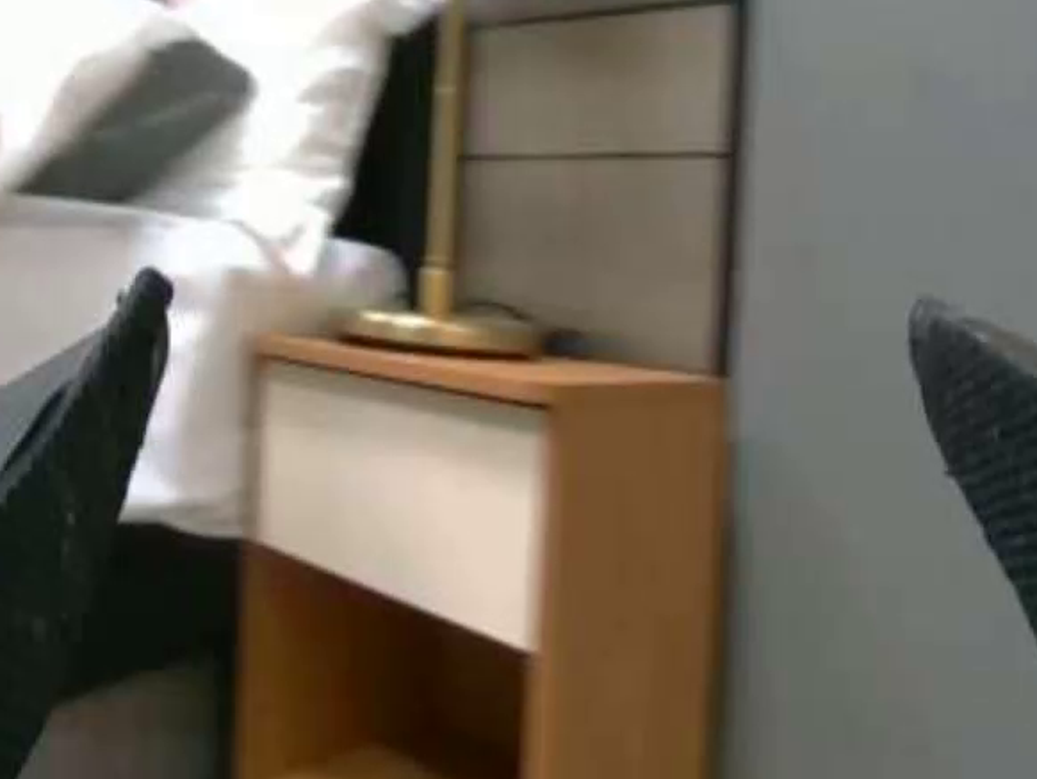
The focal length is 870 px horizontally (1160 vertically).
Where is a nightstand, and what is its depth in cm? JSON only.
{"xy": [480, 585], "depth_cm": 70.4}
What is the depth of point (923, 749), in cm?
81.6
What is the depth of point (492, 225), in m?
1.101
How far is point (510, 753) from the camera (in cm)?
100.1
